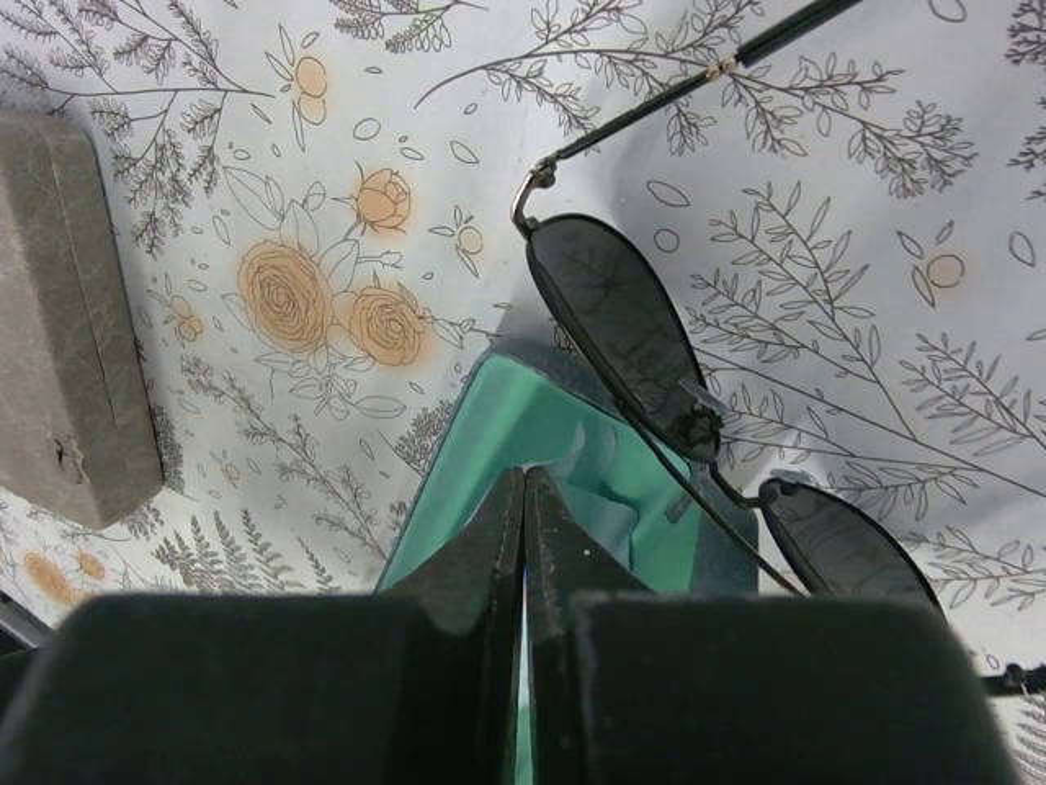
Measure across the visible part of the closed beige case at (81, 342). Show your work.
Actual span ~ 15.8 cm
Edges: (81, 126), (81, 524)
Span in pixels = 524 - 126 = 398 px
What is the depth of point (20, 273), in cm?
21.3
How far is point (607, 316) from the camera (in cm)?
13.4
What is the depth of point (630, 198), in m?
0.160
